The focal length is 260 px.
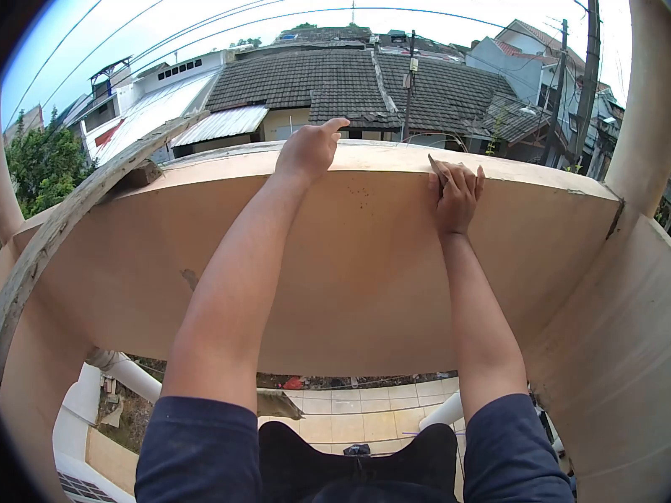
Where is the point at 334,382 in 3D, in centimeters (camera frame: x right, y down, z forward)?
(-4.7, 195.8, 350.0)

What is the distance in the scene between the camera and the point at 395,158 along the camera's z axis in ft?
1.486

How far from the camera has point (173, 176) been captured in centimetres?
45.9

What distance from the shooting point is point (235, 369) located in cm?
19.2

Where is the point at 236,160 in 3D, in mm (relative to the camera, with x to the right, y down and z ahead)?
(-206, -185, 480)

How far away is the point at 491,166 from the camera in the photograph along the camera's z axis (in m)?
0.450

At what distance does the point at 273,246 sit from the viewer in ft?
0.876

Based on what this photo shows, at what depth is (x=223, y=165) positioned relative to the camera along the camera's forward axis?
0.463 metres

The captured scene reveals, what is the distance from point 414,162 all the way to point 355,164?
0.111 meters

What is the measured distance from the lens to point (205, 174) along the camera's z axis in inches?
17.11

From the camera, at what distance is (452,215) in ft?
1.323

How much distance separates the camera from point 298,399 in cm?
320.3

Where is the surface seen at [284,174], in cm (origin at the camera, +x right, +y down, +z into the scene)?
(-6.8, -10.1, 32.7)
